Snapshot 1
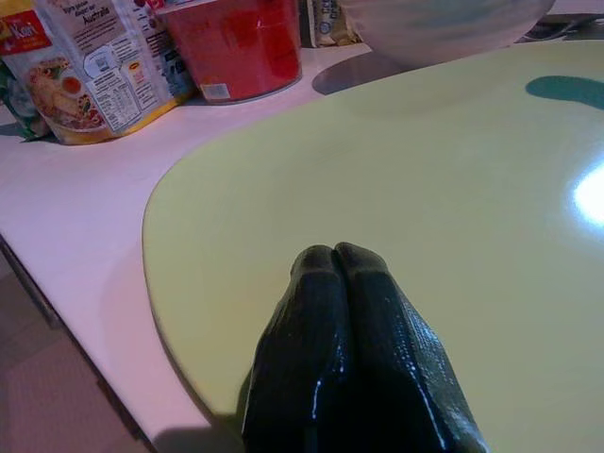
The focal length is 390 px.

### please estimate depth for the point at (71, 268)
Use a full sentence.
The distance between the camera and the point at (71, 268) comes out to 18.0 centimeters.

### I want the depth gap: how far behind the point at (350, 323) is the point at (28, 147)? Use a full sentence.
The additional distance from the camera to the point at (28, 147), beyond the point at (350, 323), is 30.2 centimeters.

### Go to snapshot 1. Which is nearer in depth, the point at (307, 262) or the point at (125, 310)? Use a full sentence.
Of the point at (307, 262) and the point at (125, 310), the camera is closer to the point at (307, 262).

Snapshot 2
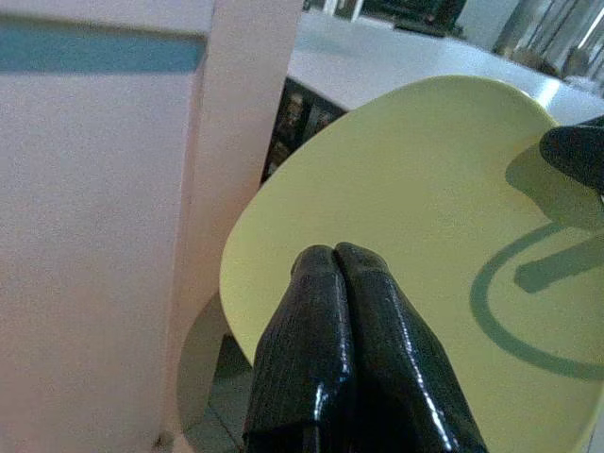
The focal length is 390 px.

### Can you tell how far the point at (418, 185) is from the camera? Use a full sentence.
Judging by eye, the point at (418, 185) is 26.2 centimeters from the camera.

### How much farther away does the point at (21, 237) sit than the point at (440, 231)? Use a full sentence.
From the viewpoint, the point at (21, 237) is farther than the point at (440, 231) by approximately 7.6 centimeters.

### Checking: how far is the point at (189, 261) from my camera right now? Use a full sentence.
The point at (189, 261) has a depth from the camera of 49.3 centimeters.

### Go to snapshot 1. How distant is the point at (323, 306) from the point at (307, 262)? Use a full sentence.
The actual distance between the point at (307, 262) and the point at (323, 306) is close to 2.2 centimeters.

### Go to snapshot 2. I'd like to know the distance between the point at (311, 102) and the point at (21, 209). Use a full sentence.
distance from the point at (311, 102) to the point at (21, 209) is roughly 30.1 centimeters

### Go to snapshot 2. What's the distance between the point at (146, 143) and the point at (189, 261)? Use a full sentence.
Going straight from the point at (146, 143) to the point at (189, 261) covers 18.9 centimeters.

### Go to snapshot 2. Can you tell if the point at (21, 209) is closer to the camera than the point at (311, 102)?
Yes.

